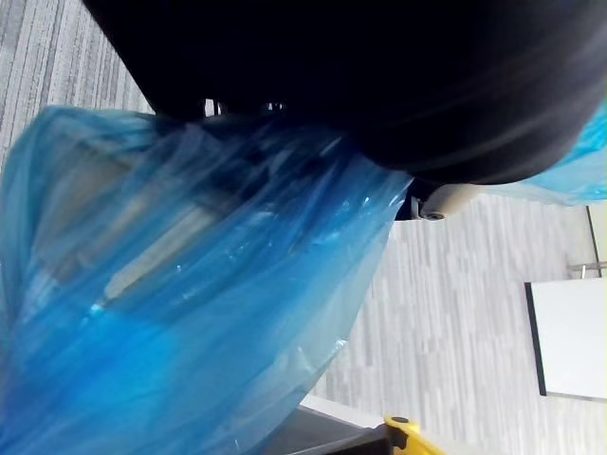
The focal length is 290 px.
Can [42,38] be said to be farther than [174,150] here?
Yes

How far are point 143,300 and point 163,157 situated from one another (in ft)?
0.11

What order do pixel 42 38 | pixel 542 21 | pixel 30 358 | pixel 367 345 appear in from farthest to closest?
pixel 367 345, pixel 42 38, pixel 30 358, pixel 542 21

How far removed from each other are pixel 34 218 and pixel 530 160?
114 millimetres

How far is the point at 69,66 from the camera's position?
607 millimetres

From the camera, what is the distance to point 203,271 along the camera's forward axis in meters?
0.07

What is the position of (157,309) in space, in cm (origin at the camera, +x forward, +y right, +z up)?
(6.7, -3.6, -1.7)

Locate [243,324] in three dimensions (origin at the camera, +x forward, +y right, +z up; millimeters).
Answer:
(73, -17, -22)

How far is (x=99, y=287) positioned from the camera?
0.07m

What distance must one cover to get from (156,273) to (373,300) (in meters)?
1.02

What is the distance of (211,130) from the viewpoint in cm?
6.9

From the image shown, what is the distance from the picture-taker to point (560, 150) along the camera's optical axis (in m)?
0.06

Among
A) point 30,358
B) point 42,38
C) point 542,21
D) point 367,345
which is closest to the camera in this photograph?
point 542,21

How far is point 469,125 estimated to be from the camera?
5.4cm

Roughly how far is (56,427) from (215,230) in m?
0.05

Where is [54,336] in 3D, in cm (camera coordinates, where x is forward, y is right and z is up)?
(6.4, -5.7, -2.2)

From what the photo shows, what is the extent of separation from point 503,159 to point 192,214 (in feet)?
0.23

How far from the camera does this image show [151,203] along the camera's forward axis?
0.224 feet

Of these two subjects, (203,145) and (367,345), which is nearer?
(203,145)

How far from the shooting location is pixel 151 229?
0.223ft

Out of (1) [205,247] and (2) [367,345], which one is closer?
(1) [205,247]

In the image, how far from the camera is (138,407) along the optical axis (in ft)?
0.22

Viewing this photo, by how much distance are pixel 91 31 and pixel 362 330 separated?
1.09 meters
